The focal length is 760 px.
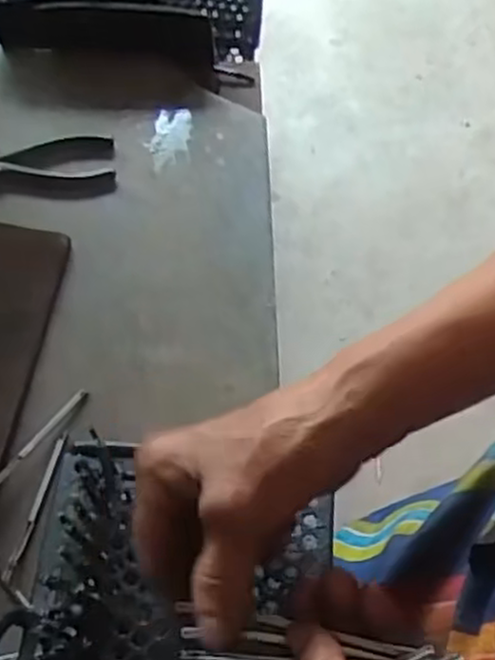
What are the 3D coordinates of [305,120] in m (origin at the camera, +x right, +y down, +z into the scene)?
(0.107, -0.375, 1.420)

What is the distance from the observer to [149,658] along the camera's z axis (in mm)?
351

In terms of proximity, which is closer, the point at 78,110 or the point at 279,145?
the point at 78,110

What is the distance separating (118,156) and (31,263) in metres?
0.127

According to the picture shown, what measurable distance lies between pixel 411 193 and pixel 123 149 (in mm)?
800

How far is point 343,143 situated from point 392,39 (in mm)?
306

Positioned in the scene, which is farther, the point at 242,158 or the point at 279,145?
the point at 279,145

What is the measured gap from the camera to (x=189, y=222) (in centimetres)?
61.0

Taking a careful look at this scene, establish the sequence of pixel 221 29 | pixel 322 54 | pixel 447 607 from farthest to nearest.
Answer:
1. pixel 322 54
2. pixel 221 29
3. pixel 447 607

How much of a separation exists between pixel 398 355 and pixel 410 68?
1307mm

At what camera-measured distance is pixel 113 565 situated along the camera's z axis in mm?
378

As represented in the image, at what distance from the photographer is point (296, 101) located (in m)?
1.451

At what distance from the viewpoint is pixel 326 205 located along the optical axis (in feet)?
4.307

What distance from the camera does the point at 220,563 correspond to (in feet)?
0.962

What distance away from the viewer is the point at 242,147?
2.117ft

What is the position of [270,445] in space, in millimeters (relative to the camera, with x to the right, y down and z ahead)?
(9, 46, 294)

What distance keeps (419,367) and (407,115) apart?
1182mm

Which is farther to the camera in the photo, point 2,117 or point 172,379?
point 2,117

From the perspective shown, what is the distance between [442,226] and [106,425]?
36.53 inches

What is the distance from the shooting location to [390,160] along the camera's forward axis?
4.430ft

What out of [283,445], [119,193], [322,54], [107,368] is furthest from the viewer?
[322,54]

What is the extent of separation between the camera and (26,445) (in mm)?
495

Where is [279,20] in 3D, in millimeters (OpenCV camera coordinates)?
(69, -624, 1623)
